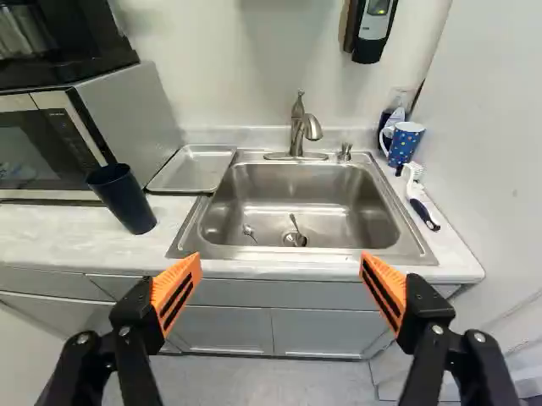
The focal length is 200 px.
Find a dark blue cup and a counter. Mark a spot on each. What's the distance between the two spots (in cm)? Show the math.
Dark blue cup: at (124, 199), depth ≈ 44.6 cm
Counter: at (77, 237), depth ≈ 52.2 cm
Offset in the image plane ≈ 21.2 cm
Depth offset = 52.2 − 44.6 = 7.6 cm
Straight-line distance = √(offset in the image plane² + depth offset²) = √(21.2² + 7.6²) = 22.5 cm
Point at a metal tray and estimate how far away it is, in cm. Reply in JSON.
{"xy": [194, 172], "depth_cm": 73.2}
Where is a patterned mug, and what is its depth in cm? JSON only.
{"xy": [405, 145], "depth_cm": 66.1}
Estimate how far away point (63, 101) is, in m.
0.378
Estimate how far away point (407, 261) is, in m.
0.447
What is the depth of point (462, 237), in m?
0.485
